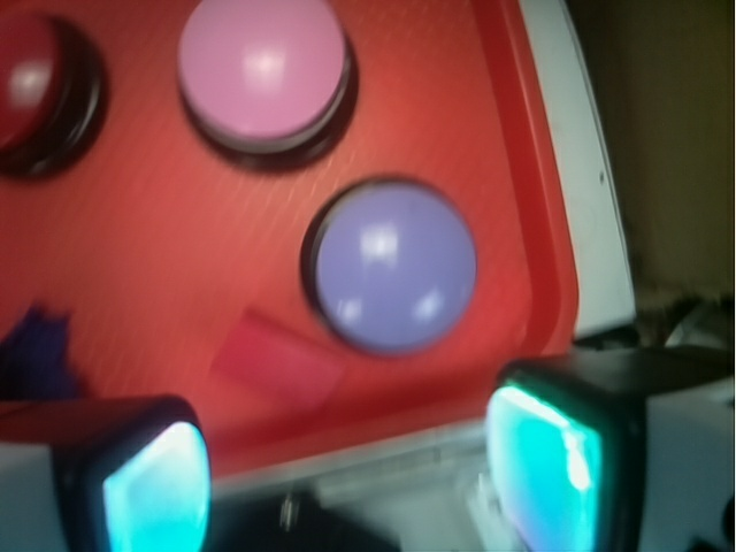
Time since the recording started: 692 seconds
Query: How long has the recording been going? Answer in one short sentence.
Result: The recording has been going for 692 seconds.
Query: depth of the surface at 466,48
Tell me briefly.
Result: From the viewpoint of this photo, the surface at 466,48 is 19.3 cm away.
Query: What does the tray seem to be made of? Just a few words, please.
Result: Probably molded plastic
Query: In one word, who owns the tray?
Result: Unknown
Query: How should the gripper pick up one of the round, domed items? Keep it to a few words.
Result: Grip gently by its sides
